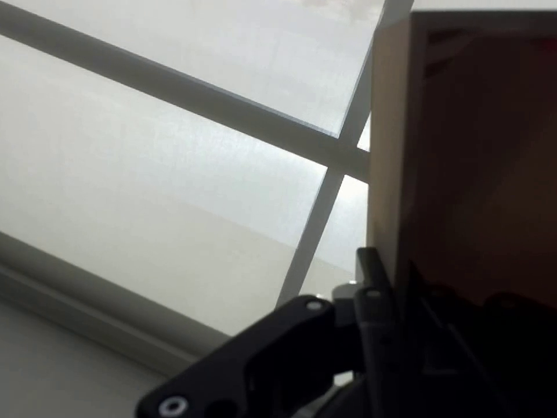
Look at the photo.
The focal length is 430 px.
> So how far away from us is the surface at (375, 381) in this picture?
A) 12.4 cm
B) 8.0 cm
B)
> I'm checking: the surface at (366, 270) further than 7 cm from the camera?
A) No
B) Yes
B)
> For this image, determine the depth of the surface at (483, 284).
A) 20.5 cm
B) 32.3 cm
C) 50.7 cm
A)
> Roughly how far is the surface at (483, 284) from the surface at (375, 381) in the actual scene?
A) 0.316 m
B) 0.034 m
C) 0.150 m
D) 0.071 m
C)
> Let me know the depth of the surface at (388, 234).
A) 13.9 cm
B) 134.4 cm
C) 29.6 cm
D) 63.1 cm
A)
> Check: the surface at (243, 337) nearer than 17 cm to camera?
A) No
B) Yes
B)
